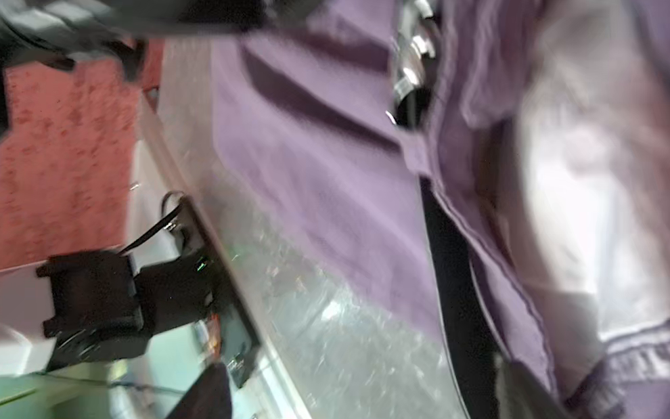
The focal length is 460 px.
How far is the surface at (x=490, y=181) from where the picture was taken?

The surface at (x=490, y=181) sits about 0.161m away.

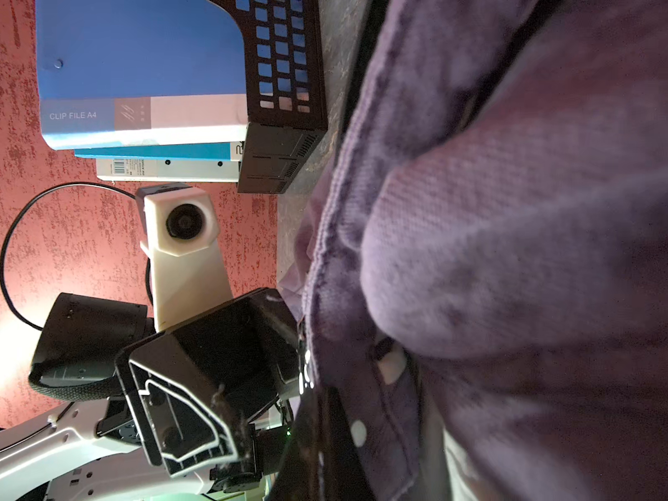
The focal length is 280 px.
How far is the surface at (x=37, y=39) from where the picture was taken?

The surface at (x=37, y=39) sits about 0.304m away.

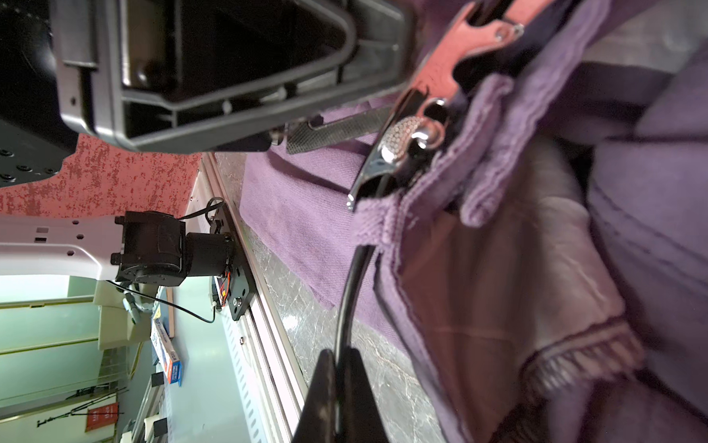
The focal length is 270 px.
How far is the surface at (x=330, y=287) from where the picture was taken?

The surface at (x=330, y=287) sits about 0.229m away.

